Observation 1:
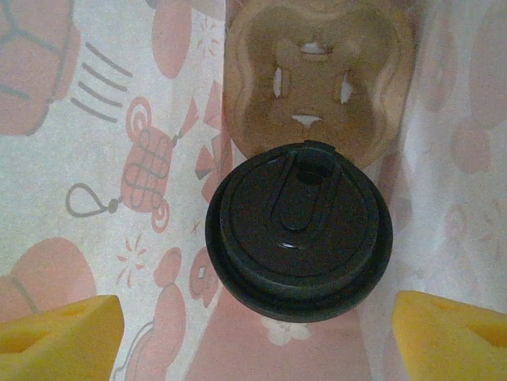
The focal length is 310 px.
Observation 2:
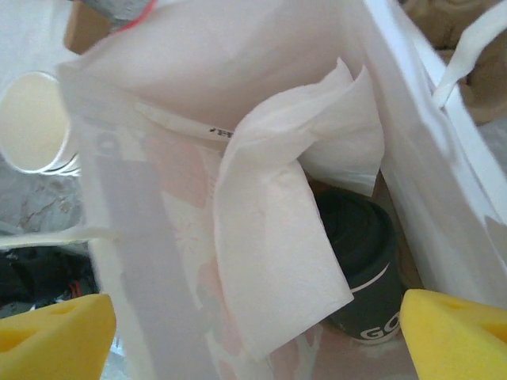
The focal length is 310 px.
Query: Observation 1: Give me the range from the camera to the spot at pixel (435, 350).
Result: 7.4 centimetres or so.
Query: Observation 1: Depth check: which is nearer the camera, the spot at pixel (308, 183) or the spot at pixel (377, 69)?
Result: That would be the spot at pixel (308, 183).
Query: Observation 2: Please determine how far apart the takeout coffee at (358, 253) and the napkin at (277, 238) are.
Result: Just about 6.7 centimetres.
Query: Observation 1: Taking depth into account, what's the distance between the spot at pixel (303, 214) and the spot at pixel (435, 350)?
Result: That's roughly 8.0 centimetres.
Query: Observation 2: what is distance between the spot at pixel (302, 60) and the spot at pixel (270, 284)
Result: My estimate is 12.7 centimetres.
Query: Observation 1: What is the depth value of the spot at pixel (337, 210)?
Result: Estimated at 14.7 centimetres.
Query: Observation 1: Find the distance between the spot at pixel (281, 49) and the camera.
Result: Approximately 20.8 centimetres.
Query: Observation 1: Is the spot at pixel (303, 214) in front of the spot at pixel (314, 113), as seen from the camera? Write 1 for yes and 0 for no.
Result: 1
